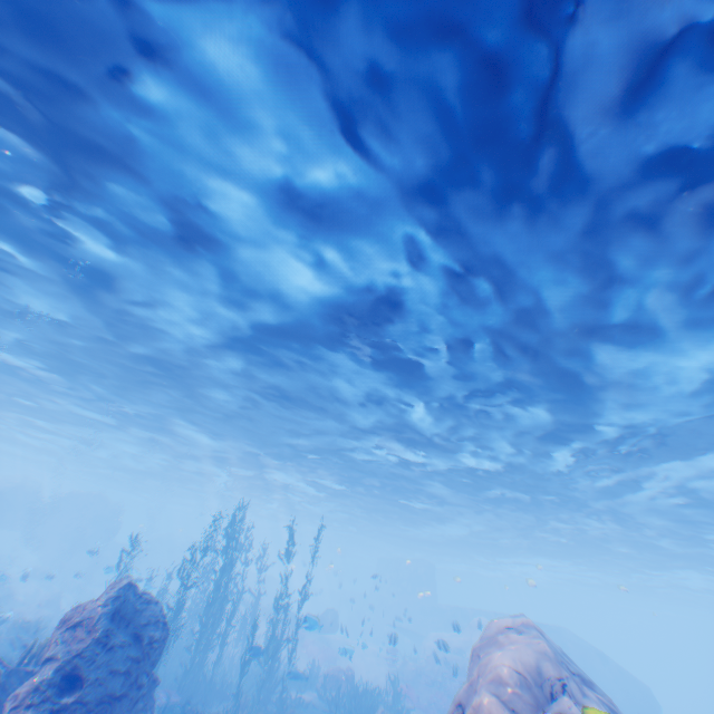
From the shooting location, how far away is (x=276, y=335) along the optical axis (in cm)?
1325

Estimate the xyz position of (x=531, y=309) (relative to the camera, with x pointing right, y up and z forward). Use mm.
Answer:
(4883, 1326, 9984)

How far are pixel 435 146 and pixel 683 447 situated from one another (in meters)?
16.3

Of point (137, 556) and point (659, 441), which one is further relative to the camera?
point (137, 556)

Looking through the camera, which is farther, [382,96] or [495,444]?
[495,444]

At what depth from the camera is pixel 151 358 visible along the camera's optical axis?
54.6 feet

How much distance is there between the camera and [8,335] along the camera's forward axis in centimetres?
1728

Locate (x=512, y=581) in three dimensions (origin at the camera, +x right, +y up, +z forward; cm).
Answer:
(2855, -4124, 6550)

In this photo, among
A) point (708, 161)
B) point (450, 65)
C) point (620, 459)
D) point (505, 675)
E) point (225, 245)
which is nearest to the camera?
point (450, 65)

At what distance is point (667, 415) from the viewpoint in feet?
42.9

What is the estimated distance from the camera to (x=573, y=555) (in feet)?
119

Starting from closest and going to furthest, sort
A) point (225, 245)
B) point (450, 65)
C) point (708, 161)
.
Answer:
point (450, 65) → point (708, 161) → point (225, 245)

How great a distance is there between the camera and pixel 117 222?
10.0 metres

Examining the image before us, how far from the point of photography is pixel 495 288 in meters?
9.59

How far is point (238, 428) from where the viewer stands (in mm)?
22641

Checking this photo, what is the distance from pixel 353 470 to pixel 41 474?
61.5m

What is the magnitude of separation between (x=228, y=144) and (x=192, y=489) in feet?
150

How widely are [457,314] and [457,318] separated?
200 mm

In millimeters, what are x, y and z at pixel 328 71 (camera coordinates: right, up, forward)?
(-499, 4996, 6258)

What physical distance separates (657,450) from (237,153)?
19210mm

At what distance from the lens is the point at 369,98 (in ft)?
21.3

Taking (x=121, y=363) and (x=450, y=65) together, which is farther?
(x=121, y=363)

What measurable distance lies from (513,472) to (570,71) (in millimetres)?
19310
